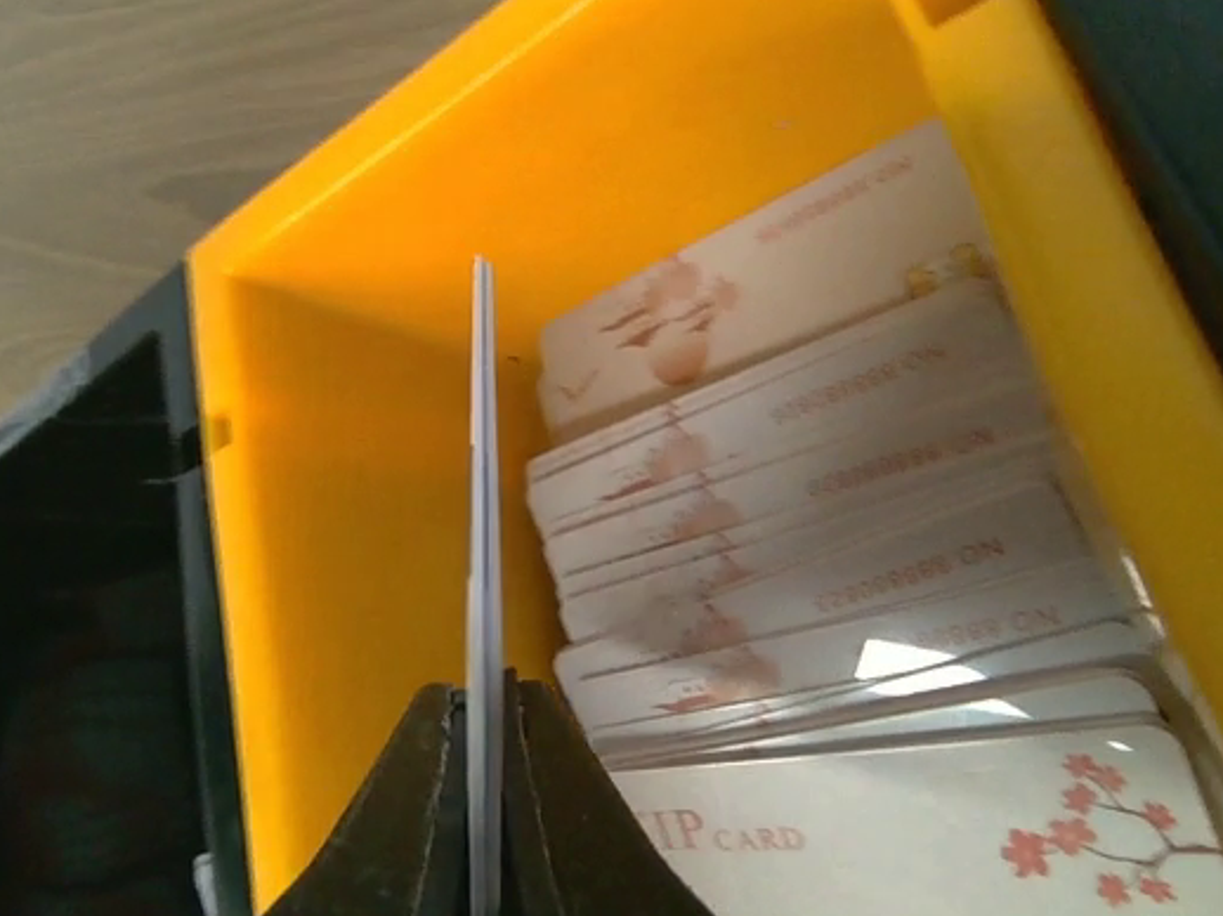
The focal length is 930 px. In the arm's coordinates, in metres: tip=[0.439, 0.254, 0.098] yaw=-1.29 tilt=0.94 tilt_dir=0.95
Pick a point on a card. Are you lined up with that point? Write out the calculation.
Card: pixel (1054, 851)
Where the gripper would land if it went straight down: (749, 697)
Offset right in the image ≈ 0.039 m
Offset up in the image ≈ -0.017 m
Image right, in the arm's axes = (cos(yaw), sin(yaw)) = (cos(-1.29), sin(-1.29)) = (0.277, -0.961)
Image up, in the arm's axes = (-sin(yaw), cos(yaw)) = (0.961, 0.277)
Move = offset right × image right + offset up × image up = 0.039 × (0.277, -0.961) + (-0.017) × (0.961, 0.277) = (-0.006, -0.042) m
Goal = tip + move = (0.439, 0.254) + (-0.006, -0.042) = (0.433, 0.212) m
Distance to move = √((-0.006)² + (-0.042)²) = 0.042 m
Lined up (within 0.02 m)? 0.042 ≥ 0.02, so no
